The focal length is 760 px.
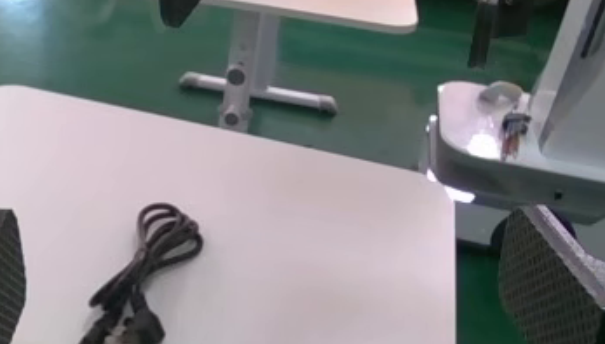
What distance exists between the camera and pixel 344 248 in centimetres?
77.7

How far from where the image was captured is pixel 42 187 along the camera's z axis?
30.80 inches

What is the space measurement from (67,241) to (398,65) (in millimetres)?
2465

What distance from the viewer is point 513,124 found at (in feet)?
6.75

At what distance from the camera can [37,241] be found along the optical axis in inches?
27.96

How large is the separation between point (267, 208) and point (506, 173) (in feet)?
4.10

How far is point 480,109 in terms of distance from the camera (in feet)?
6.99

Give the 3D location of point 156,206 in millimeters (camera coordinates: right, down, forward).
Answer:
(-152, 36, 768)

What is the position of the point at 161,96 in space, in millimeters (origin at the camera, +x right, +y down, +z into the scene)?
(-495, -259, 2597)

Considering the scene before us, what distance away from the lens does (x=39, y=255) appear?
694 mm

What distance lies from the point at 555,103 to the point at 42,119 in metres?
1.41

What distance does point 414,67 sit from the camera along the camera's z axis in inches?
121.25

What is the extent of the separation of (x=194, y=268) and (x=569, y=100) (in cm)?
142.0

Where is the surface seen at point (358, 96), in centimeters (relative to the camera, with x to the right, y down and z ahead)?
(18.9, -26.8, 278.0)

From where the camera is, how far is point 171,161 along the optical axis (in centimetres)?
86.0

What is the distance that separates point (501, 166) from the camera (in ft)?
6.36

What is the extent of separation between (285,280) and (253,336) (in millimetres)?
82
